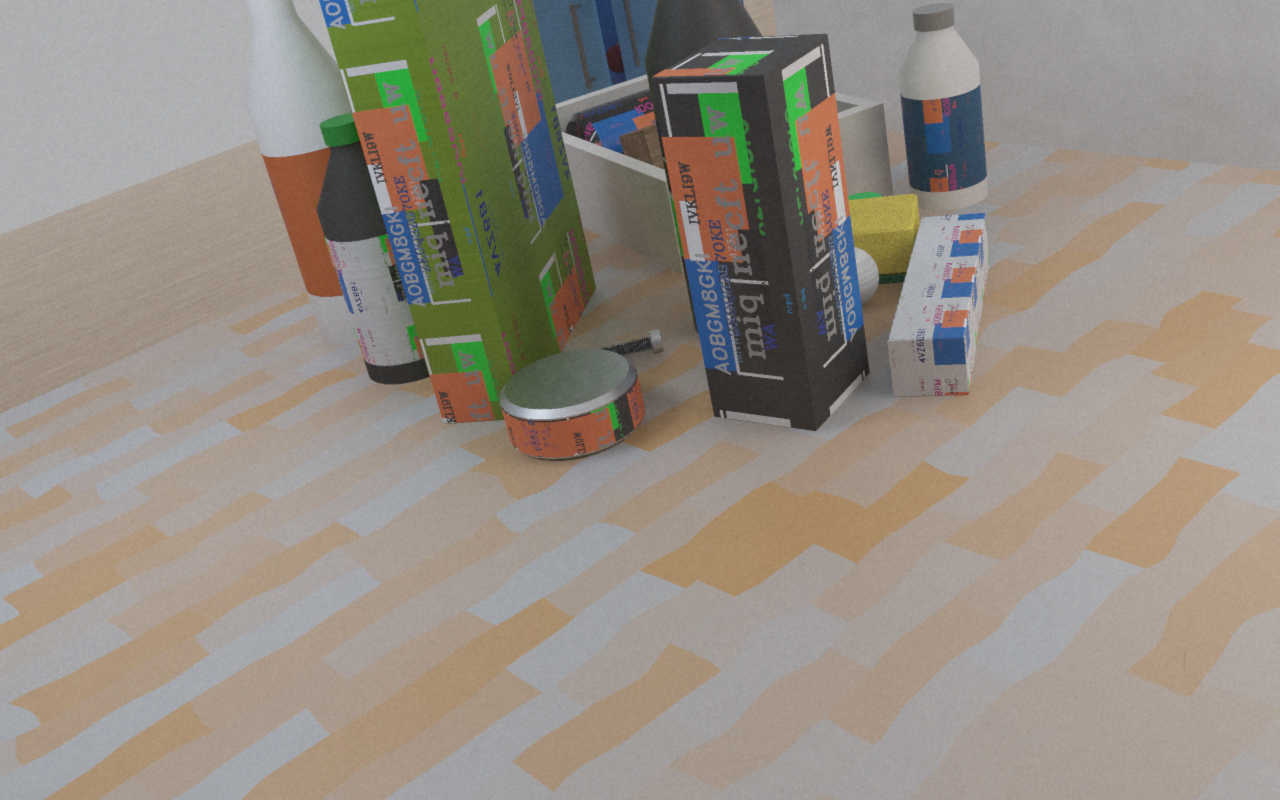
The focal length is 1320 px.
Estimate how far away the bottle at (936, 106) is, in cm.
96.9
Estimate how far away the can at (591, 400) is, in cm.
77.9
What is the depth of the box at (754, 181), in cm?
73.9
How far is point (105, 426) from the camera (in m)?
0.958
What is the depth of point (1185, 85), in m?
1.174
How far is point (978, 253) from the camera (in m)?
0.842
